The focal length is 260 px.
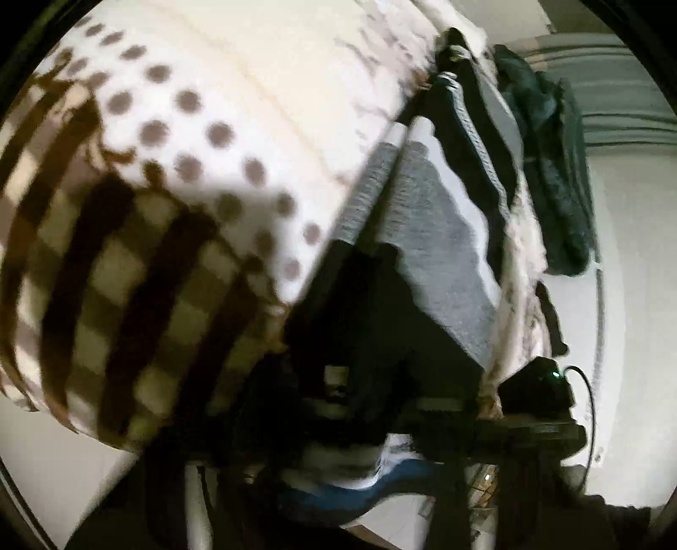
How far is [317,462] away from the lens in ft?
0.26

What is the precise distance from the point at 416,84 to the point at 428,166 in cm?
11.8

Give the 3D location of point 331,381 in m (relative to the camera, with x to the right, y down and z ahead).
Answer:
(-0.004, 0.036, 0.093)

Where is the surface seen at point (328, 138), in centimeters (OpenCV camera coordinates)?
(-0.6, -7.0, 10.9)

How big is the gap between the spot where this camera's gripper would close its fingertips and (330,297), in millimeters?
38

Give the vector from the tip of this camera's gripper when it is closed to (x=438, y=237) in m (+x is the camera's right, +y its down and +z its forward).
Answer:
(0.060, -0.064, 0.019)

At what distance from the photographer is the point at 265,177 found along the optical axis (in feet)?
0.29

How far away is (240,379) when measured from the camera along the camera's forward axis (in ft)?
0.29

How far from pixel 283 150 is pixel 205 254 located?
0.05 metres

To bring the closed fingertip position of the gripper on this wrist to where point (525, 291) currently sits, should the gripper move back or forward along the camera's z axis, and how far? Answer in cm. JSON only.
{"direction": "forward", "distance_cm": 39.7}

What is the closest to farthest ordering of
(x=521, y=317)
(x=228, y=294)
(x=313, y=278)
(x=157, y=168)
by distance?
(x=157, y=168), (x=228, y=294), (x=313, y=278), (x=521, y=317)

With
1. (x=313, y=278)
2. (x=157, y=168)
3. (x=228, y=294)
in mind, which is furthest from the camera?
(x=313, y=278)

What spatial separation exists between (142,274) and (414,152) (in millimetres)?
147

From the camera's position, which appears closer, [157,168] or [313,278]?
[157,168]

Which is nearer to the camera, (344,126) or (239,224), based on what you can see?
(239,224)

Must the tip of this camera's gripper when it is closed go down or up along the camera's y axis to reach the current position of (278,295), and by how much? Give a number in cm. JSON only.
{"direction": "up", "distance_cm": 3.1}

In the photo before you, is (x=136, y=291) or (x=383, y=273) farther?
(x=383, y=273)

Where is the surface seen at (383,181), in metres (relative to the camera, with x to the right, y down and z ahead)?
(0.022, -0.054, 0.125)

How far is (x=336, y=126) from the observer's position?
113mm

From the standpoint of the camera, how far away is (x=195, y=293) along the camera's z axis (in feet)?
0.25

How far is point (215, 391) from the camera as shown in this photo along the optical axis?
80 mm

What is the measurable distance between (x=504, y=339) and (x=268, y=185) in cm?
38.4

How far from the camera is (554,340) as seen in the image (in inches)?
26.64

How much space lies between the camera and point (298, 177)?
9.9 cm

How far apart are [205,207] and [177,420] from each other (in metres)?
0.08

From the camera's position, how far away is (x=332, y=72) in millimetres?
110

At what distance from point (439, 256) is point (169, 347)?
0.484 ft
